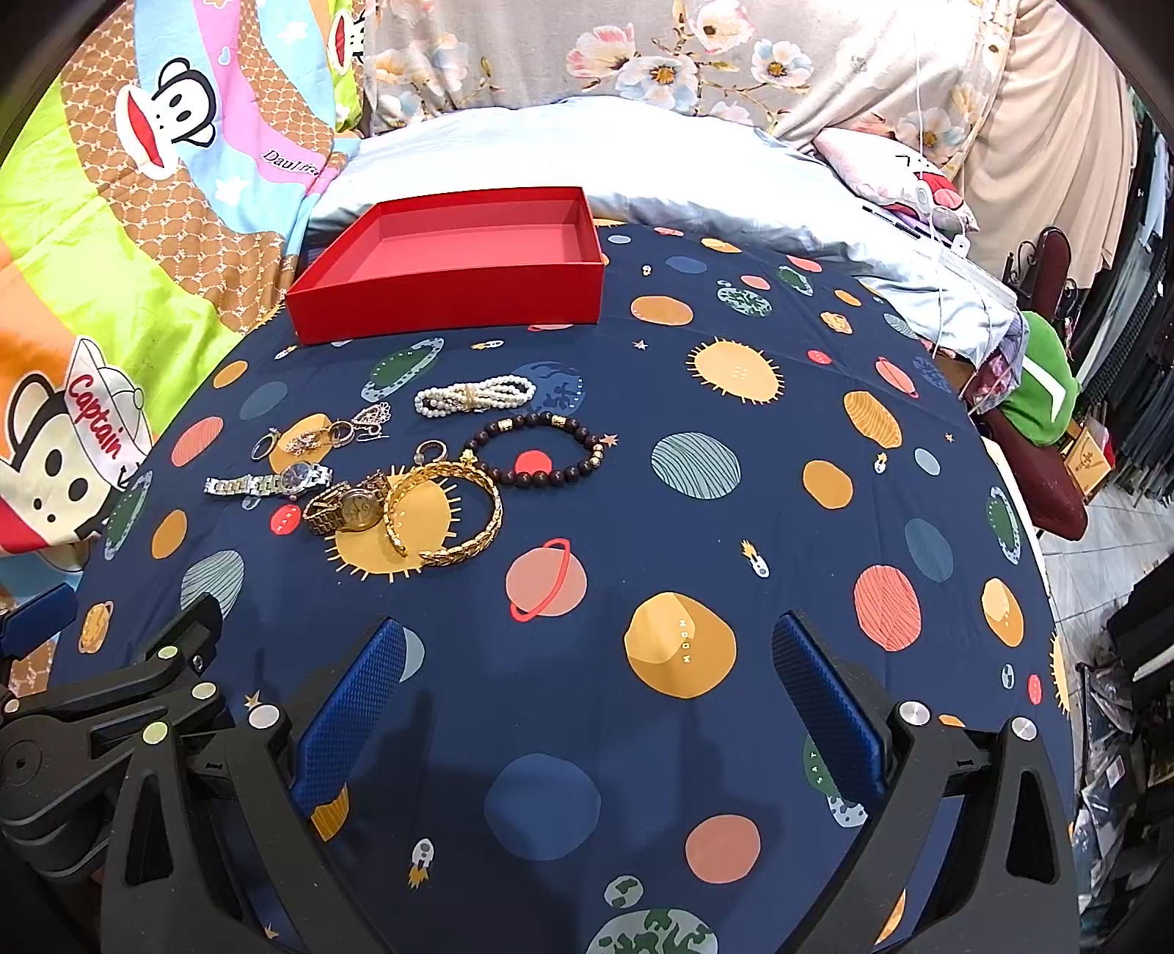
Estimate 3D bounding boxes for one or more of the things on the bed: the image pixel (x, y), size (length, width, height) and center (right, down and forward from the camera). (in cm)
gold wristwatch: [344, 507], [4.7, 2.7, 1.6], [-11.8, 1.2, 20.1] cm

